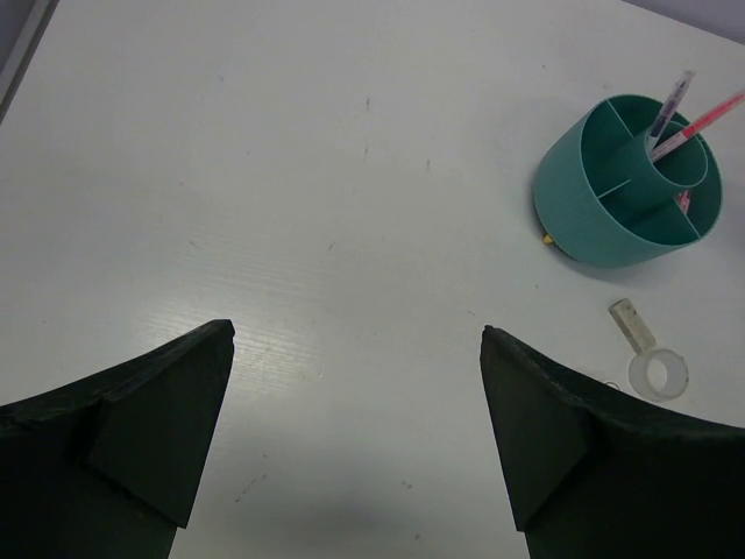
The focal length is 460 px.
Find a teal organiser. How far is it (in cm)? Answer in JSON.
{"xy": [632, 204], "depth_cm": 40.5}
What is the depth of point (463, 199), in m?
0.454
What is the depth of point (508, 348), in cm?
11.9
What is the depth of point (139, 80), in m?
0.409
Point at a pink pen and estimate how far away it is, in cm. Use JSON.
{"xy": [671, 144], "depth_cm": 38.7}
